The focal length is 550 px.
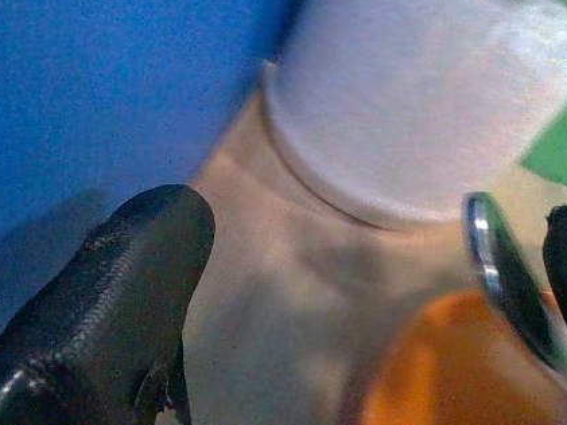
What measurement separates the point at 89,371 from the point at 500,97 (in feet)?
0.508

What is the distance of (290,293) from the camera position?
202mm

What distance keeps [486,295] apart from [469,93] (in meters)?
0.100

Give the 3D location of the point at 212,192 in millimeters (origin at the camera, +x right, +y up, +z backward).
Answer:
(-27, 8, -216)

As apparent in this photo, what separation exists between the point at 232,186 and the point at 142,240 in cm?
14.6

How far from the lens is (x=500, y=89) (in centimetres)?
17.2

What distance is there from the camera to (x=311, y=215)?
226mm

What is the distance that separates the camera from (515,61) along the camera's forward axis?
165 millimetres

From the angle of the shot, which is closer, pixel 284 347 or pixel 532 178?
pixel 284 347

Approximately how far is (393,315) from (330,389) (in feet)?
0.137

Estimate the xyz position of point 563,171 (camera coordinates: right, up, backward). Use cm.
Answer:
(15.3, 2.2, -28.8)

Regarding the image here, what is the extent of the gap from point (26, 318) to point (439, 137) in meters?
0.153

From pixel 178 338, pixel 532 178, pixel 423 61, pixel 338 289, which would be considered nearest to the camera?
pixel 178 338

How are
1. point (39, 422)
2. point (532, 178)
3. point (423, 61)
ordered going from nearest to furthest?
point (39, 422)
point (423, 61)
point (532, 178)

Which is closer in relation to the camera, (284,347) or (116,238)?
(116,238)

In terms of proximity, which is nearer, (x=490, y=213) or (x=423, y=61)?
(x=490, y=213)

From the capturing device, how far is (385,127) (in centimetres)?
19.2

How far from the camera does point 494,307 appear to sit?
0.307ft

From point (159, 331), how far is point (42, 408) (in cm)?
2.0

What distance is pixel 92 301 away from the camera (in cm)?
6.7

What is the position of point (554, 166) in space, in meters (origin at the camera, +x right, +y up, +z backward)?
(0.148, 0.025, -0.288)

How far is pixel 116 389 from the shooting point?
0.226 ft

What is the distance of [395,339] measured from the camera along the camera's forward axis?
20.2 centimetres
